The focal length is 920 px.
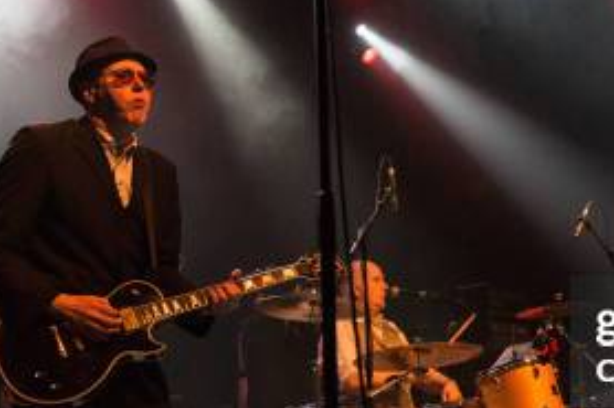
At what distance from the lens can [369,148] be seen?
32.4ft

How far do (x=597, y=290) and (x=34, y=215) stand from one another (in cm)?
925

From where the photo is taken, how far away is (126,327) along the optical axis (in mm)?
3336

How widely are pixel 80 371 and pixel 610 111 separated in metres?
9.77

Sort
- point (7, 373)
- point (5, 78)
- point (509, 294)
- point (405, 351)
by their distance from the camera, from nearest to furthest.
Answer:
1. point (7, 373)
2. point (405, 351)
3. point (5, 78)
4. point (509, 294)

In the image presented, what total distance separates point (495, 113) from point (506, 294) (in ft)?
7.08

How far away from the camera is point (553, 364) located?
604 cm

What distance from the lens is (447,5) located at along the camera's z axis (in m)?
9.80

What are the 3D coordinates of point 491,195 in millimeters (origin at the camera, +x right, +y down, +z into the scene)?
(2232, -106, 11007)

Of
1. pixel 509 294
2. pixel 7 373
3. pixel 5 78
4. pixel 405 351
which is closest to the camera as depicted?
pixel 7 373

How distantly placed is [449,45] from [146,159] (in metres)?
6.85

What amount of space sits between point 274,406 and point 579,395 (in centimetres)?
246

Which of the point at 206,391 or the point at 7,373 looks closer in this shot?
the point at 7,373

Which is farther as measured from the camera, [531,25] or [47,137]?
[531,25]

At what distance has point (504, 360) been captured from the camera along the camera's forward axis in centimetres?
621

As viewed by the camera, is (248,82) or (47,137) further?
(248,82)

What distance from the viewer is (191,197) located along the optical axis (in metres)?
8.68

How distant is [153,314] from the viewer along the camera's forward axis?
3.40 m

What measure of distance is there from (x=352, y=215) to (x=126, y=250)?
6.09 m

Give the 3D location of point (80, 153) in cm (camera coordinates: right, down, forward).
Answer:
(-83, -19, 362)

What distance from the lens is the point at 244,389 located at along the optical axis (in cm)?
807

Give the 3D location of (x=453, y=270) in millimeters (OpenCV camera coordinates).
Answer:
(1691, 765, 10525)

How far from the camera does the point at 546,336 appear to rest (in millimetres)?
6072
